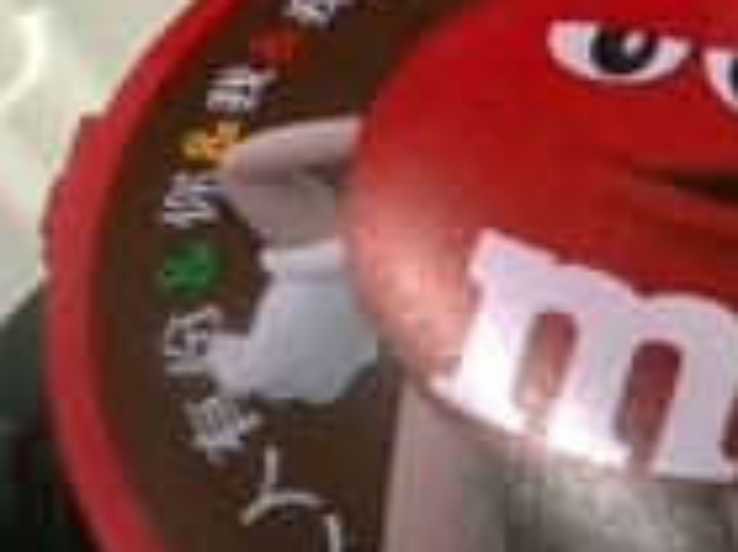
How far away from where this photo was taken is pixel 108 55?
204 millimetres

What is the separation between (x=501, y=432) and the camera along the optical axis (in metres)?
0.066

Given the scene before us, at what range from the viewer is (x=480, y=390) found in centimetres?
6.7

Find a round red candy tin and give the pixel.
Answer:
(650, 352)

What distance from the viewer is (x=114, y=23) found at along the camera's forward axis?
0.201 m
